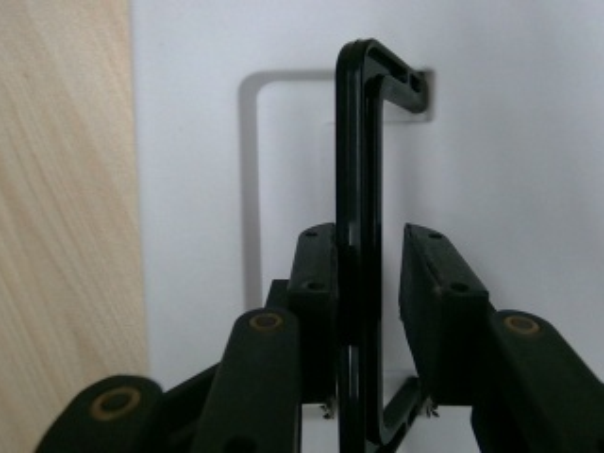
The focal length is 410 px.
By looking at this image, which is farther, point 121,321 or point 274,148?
point 121,321

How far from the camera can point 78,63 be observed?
0.506 feet

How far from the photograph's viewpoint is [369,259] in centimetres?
8.5

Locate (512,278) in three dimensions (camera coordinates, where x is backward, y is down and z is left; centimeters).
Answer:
(-11.8, 1.5, -6.3)

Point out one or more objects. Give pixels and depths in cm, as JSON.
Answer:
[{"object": "lid", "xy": [533, 189], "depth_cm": 11.1}]

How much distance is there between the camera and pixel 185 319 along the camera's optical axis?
13.8 cm

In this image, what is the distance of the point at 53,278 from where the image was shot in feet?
0.53

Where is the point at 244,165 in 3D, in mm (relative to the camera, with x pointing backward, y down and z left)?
(-131, -19, 18)

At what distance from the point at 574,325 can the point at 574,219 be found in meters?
0.03

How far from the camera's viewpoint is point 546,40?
0.365ft

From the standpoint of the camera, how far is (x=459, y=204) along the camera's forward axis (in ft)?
0.38

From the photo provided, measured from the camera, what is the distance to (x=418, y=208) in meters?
0.12

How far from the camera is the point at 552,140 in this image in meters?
0.11

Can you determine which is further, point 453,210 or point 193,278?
point 193,278

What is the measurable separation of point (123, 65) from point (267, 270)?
0.10m

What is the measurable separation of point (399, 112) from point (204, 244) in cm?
7.3

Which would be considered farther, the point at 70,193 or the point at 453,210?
the point at 70,193

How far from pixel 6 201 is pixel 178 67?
0.294 feet
